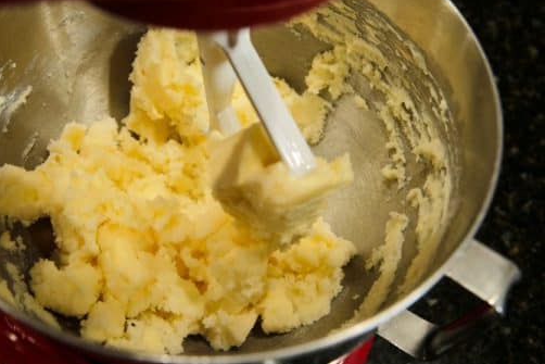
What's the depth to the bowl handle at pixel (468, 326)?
39.8 centimeters
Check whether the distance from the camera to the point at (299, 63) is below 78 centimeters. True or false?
true
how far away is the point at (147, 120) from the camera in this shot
50.8 centimeters
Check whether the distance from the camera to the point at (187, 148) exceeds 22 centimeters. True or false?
true
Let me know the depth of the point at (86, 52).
50.5 centimeters
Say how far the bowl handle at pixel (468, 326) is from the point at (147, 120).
18.5 centimeters
